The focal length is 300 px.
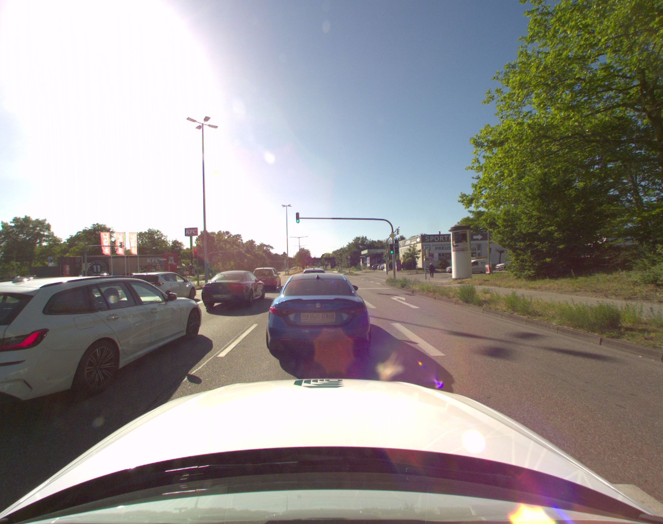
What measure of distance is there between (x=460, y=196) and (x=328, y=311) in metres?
24.8

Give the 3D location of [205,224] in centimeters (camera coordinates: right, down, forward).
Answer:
(-1106, -327, 2544)

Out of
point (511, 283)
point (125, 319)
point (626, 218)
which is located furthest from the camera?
point (511, 283)

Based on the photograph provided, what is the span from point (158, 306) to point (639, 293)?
13.4 meters

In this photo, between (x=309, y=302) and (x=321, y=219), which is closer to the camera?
(x=309, y=302)

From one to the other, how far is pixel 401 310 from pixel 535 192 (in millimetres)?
9624

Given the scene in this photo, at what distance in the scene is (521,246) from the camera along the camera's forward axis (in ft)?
51.8

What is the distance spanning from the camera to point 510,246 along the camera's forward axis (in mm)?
16406

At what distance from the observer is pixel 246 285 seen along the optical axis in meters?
11.0

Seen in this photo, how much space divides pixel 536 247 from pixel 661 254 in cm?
491

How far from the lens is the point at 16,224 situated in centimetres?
7231

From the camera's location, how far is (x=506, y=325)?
805 centimetres

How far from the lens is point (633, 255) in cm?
1140

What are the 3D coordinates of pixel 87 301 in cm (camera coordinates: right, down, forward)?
(-440, 70, 509)

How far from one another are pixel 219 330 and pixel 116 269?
7544 cm

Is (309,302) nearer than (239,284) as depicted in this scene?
Yes

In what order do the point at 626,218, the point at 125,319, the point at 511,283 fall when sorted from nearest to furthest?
1. the point at 125,319
2. the point at 626,218
3. the point at 511,283

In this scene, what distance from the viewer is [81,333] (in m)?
3.27

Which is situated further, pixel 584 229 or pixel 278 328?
pixel 584 229

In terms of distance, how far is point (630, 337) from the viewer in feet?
18.9

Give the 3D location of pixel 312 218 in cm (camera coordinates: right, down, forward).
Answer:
(-170, -357, 2479)

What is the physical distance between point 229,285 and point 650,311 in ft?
39.4

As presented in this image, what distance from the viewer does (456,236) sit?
2301cm
